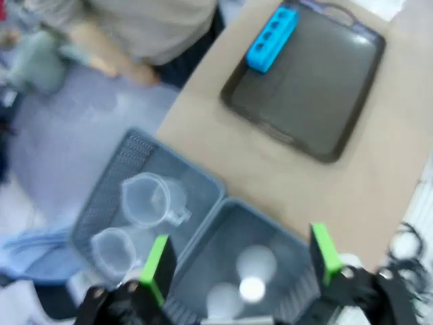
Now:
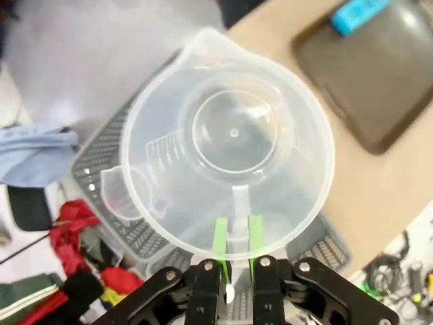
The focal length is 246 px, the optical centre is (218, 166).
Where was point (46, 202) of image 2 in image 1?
[71, 294]
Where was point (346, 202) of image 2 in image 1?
[321, 217]
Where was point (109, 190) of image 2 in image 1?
[103, 253]
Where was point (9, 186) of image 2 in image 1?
[35, 283]
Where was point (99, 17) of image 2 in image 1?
[88, 119]
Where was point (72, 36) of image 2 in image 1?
[69, 140]
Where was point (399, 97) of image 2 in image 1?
[338, 101]
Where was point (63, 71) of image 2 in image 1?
[67, 173]
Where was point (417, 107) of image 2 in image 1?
[360, 103]
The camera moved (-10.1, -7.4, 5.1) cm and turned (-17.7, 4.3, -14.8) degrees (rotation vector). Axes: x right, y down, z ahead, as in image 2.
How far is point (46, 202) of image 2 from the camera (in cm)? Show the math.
Same point in image 1: (71, 294)
Lens distortion: too large to triangulate
Depth by eye ≈ 120.5 cm
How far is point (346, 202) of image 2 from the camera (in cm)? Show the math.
Same point in image 1: (321, 217)
Lens distortion: too large to triangulate
Depth by eye ≈ 46.5 cm
